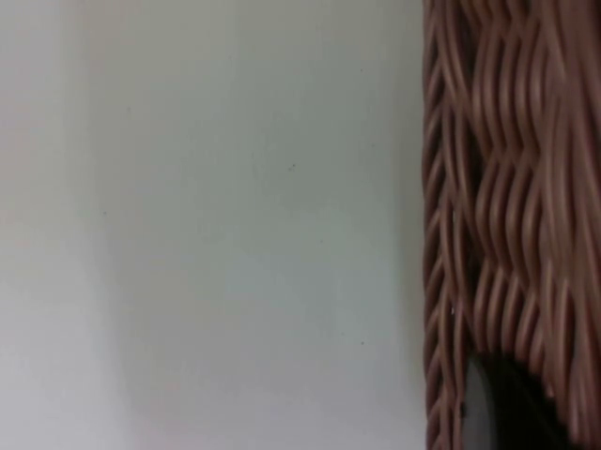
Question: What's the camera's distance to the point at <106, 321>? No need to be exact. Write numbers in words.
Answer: Twenty-three centimetres

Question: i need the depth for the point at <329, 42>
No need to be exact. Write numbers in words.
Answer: Twenty-five centimetres

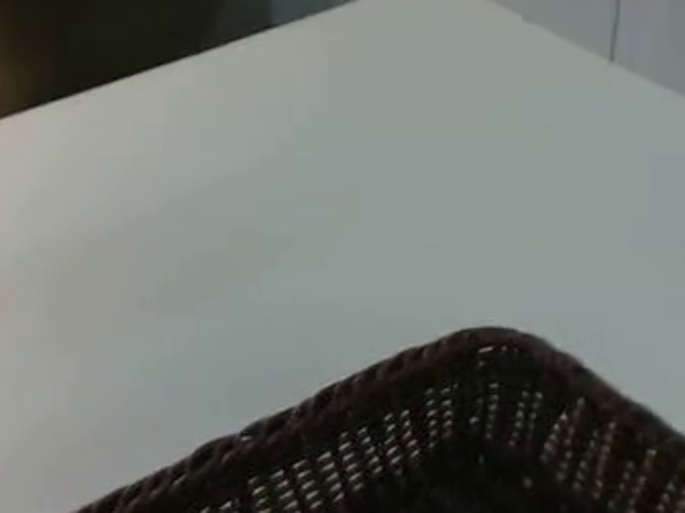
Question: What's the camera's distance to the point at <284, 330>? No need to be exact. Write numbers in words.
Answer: Seventy-one centimetres

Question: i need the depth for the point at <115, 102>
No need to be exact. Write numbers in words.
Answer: Ninety-three centimetres

